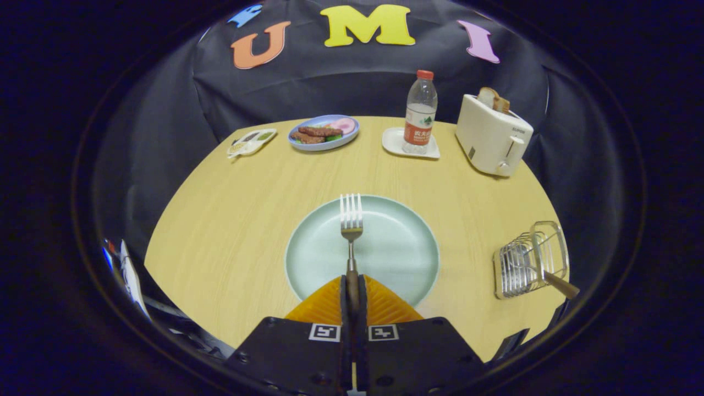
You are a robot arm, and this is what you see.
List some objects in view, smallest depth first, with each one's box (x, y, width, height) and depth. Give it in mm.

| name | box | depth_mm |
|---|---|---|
| light green plate | [284, 195, 155, 111] | 245 |
| plastic water bottle | [402, 70, 35, 84] | 275 |
| white square plate | [382, 127, 58, 32] | 433 |
| blue oval plate | [288, 114, 71, 37] | 512 |

